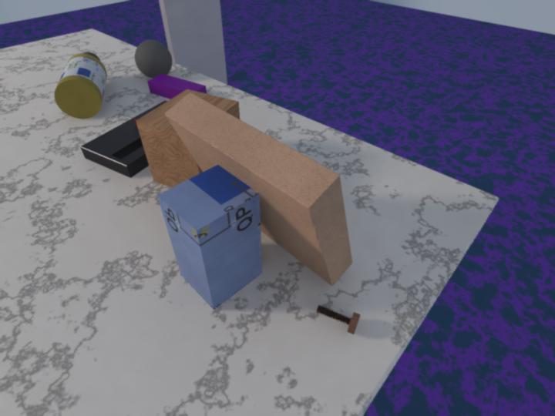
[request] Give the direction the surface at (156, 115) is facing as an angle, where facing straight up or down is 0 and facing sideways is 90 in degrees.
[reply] 0
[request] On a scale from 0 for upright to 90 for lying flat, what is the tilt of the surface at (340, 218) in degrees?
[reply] 0
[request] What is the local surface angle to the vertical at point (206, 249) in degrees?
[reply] 0
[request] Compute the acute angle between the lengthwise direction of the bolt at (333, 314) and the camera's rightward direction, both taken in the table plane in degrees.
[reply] 25
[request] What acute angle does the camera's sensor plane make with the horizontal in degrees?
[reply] 47
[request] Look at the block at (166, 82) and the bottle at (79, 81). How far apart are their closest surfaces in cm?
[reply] 5.8
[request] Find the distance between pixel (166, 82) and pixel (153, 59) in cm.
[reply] 5.1
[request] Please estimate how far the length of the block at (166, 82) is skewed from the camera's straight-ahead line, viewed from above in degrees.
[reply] 60
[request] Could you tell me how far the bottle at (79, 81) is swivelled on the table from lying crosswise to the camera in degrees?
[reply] 74
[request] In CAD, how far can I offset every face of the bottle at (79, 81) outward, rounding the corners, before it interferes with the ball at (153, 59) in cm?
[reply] 4.6
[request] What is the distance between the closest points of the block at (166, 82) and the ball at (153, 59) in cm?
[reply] 1.0
